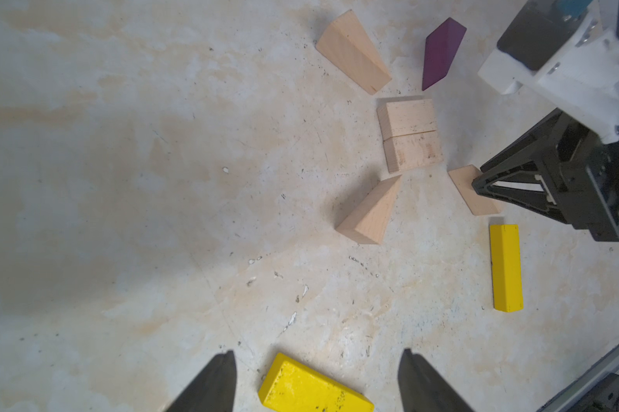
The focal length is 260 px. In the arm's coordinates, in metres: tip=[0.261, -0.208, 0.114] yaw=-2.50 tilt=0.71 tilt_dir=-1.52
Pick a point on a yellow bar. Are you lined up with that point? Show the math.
Yellow bar: pixel (505, 233)
Going straight down, the gripper lands at: (247, 301)
Offset right in the picture ≈ 0.276 m
Offset up in the picture ≈ 0.046 m
Picture right, in the arm's axes = (cos(yaw), sin(yaw)) = (cos(-2.50), sin(-2.50)) = (-0.801, -0.598)
Picture up, in the arm's axes = (-sin(yaw), cos(yaw)) = (0.598, -0.801)
Move = offset right × picture right + offset up × picture up = 0.276 × (-0.801, -0.598) + 0.046 × (0.598, -0.801) = (-0.194, -0.202) m
New position = tip + move = (0.261, -0.208) + (-0.194, -0.202) = (0.067, -0.410) m
Distance to move = √((-0.194)² + (-0.202)²) = 0.280 m
Lined up (within 0.02 m)? 0.280 ≥ 0.02, so no
